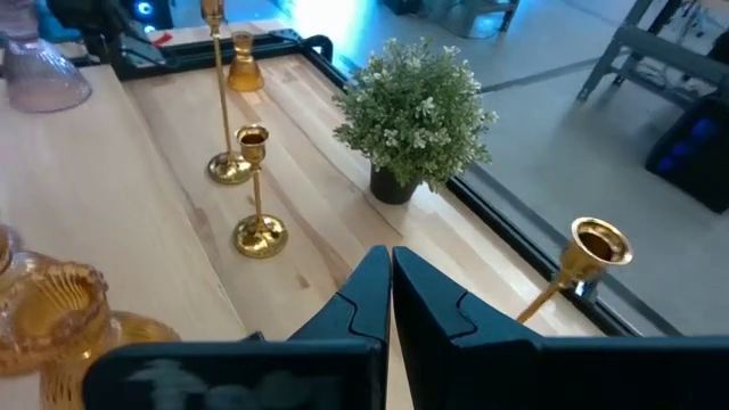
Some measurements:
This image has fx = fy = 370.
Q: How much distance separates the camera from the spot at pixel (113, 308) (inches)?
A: 9.2 inches.
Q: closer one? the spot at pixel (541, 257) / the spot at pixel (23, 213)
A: The spot at pixel (23, 213).
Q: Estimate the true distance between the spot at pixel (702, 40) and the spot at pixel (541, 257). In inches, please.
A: 121.0 inches.
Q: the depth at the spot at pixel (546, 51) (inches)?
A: 124.5 inches.
